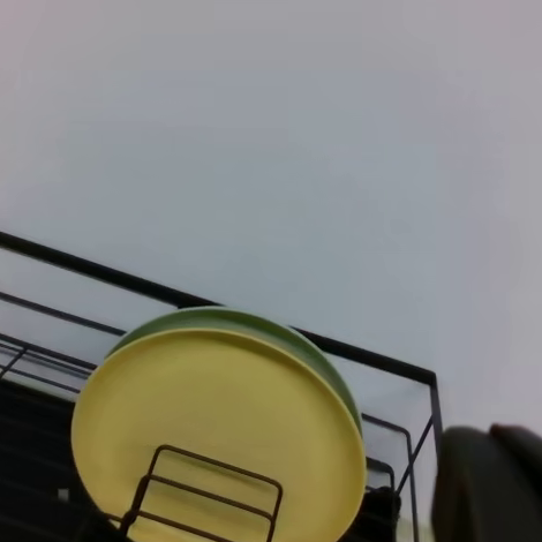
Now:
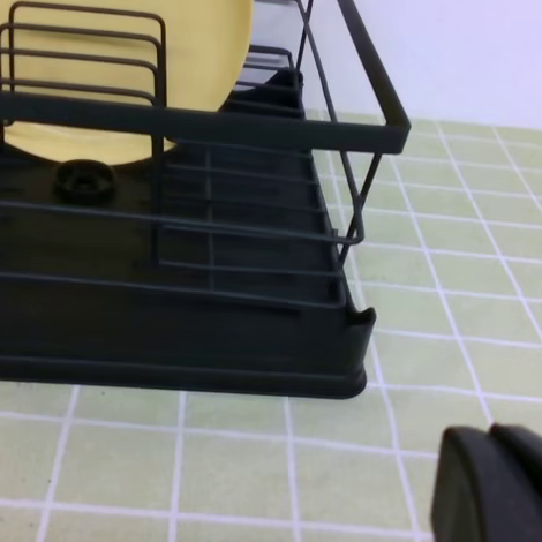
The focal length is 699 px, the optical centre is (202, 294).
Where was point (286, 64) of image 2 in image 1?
[388, 483]
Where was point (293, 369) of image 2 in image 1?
out of view
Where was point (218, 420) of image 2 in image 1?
out of view
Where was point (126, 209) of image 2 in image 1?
out of view
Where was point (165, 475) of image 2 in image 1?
out of view
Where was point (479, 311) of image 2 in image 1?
out of view
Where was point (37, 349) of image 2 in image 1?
out of view
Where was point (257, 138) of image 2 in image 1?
out of view
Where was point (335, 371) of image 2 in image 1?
out of view
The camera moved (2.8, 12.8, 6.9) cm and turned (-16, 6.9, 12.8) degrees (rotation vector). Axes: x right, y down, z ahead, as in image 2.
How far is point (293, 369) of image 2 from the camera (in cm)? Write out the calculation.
In image 1: out of view, so can't triangulate
Depth ≈ 31.7 cm
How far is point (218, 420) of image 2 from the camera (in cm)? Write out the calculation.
In image 1: out of view, so can't triangulate
Depth ≈ 30.7 cm
